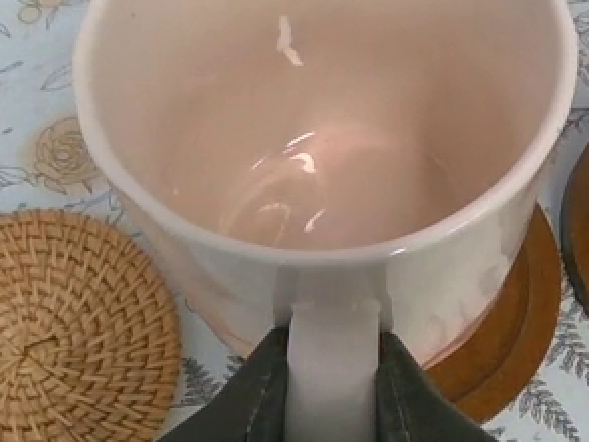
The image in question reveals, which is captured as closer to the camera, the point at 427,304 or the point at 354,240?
the point at 427,304

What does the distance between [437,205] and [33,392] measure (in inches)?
5.50

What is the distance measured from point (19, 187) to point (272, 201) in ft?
0.39

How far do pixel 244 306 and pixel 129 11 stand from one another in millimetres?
58

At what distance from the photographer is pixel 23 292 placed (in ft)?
0.86

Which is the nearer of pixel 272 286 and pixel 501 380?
pixel 272 286

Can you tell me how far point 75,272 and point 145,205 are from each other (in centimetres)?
14.5

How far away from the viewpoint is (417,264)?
12.3 cm

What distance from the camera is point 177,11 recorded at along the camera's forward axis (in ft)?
0.52

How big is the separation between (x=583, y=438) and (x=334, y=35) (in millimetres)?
147

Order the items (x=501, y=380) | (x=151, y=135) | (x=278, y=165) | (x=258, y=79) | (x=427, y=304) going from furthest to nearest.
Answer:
1. (x=501, y=380)
2. (x=278, y=165)
3. (x=258, y=79)
4. (x=151, y=135)
5. (x=427, y=304)

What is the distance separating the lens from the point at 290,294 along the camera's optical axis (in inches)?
5.09

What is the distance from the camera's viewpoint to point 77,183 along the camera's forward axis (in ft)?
0.92

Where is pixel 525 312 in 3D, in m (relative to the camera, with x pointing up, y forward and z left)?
(-0.029, 0.239, -0.072)

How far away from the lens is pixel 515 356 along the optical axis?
23.4cm

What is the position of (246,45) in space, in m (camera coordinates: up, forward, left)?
(0.039, 0.178, 0.011)

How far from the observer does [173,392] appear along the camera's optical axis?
245 millimetres

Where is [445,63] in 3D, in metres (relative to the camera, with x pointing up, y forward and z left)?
(0.036, 0.178, -0.035)

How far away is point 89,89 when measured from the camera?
13.5cm

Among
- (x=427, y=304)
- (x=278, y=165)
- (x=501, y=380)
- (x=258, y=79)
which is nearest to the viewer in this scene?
(x=427, y=304)

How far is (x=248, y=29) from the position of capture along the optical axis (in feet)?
0.57

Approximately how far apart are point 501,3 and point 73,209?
0.17m

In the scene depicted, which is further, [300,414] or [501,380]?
[501,380]
